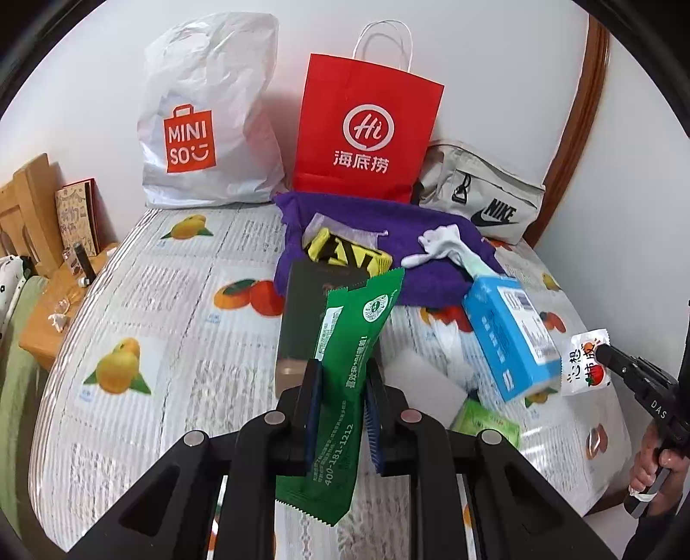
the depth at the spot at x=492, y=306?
28.0 cm.
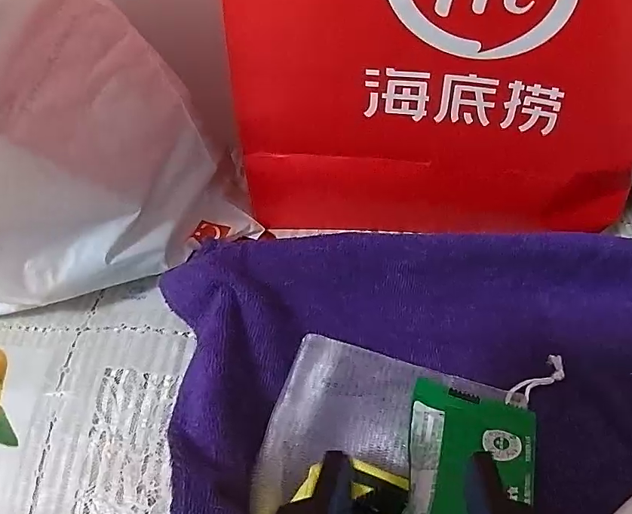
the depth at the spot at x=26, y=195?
17.3 cm.
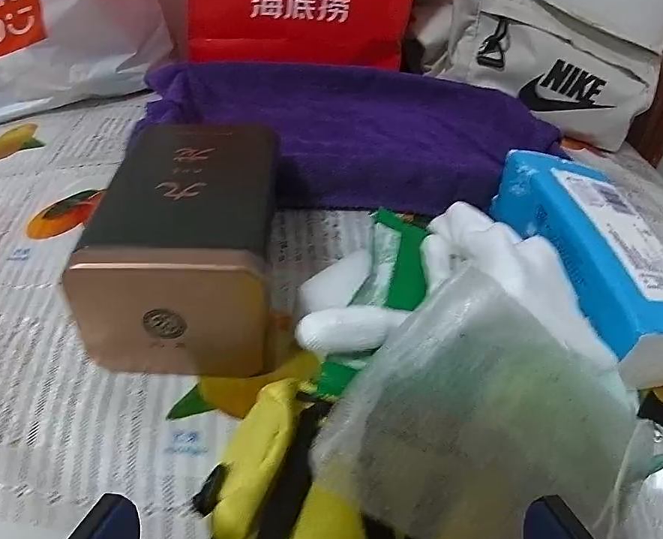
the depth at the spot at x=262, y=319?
17.4 cm.
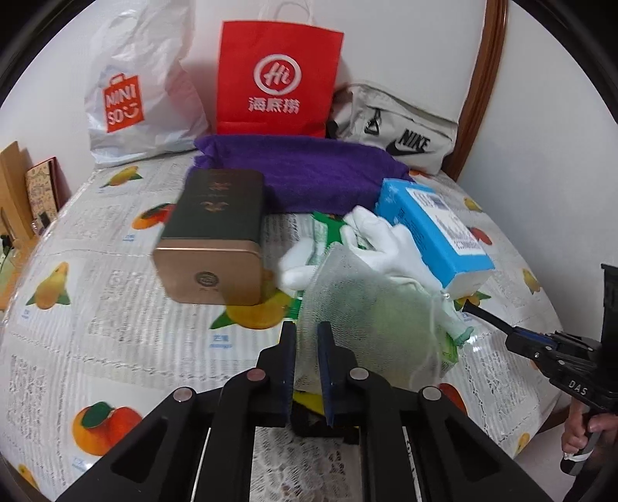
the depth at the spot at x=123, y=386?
11.8 cm.
